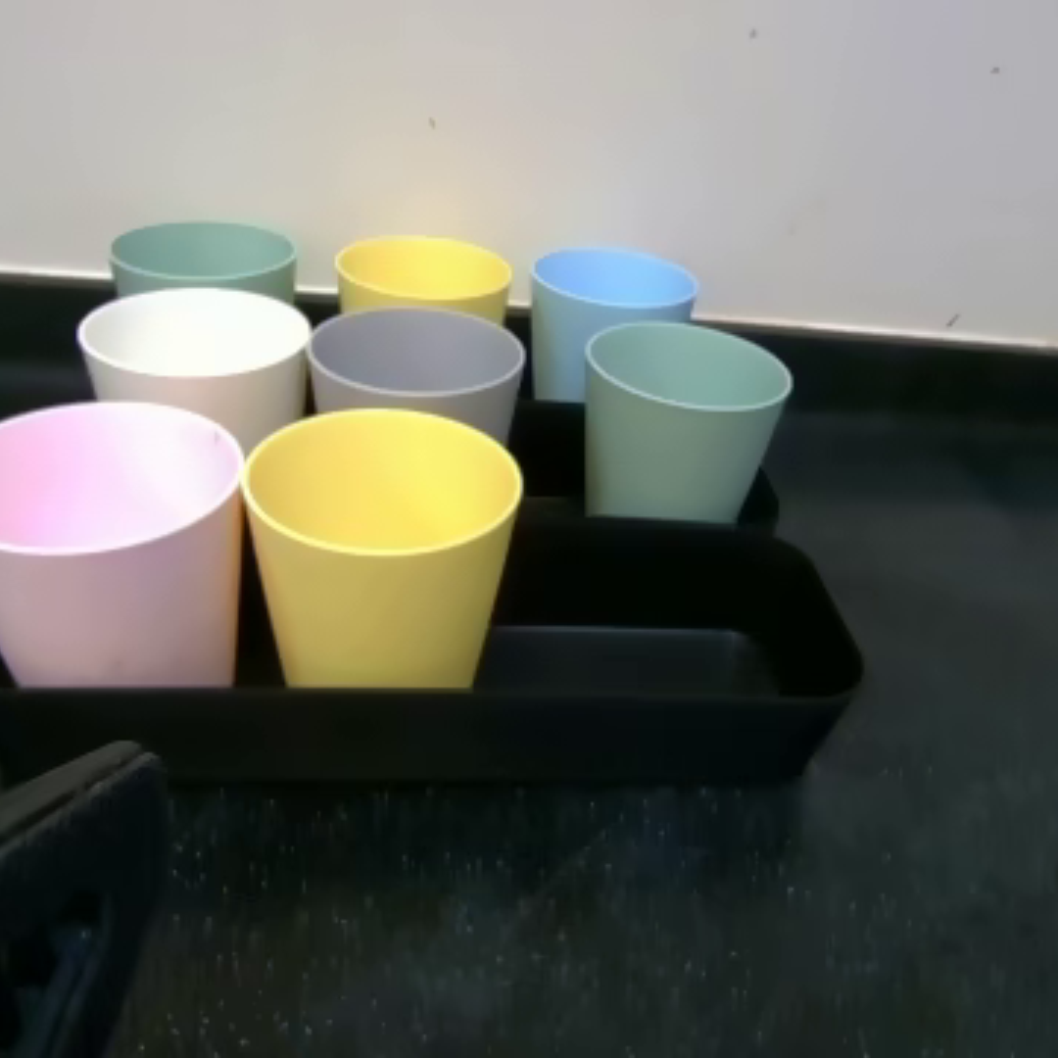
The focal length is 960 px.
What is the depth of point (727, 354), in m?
0.369
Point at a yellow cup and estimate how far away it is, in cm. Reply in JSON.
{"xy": [386, 486], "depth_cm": 29.0}
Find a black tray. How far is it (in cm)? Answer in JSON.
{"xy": [671, 665], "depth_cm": 33.3}
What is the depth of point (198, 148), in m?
0.428
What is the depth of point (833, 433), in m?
0.511
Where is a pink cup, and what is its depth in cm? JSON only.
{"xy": [83, 495], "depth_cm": 26.7}
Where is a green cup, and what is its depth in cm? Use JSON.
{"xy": [724, 380], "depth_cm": 36.9}
